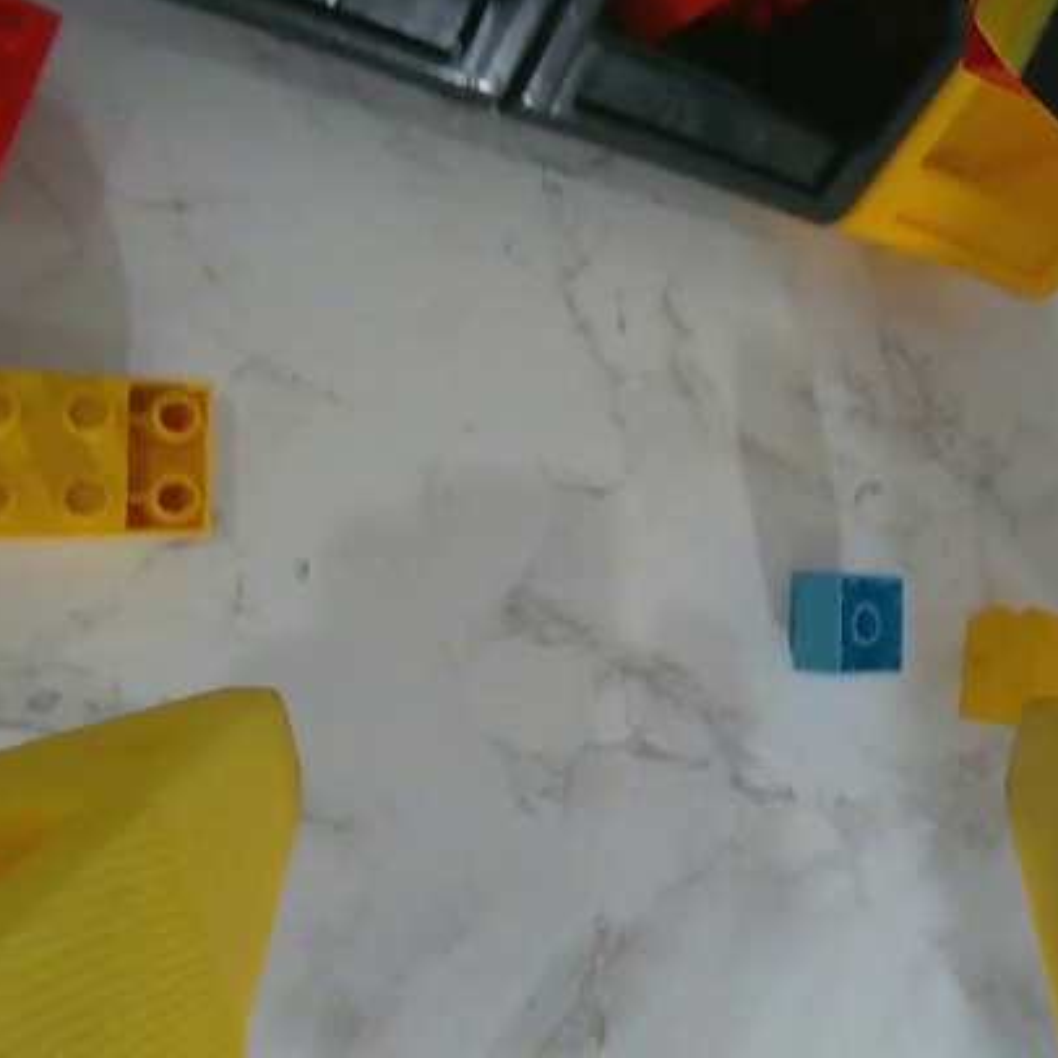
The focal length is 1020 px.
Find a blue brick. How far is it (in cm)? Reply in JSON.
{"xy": [845, 616], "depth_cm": 31.6}
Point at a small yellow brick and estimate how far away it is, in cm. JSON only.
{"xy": [1025, 655], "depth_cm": 36.8}
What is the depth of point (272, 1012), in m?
0.222
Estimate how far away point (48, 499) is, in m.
0.188
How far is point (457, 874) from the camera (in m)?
0.252
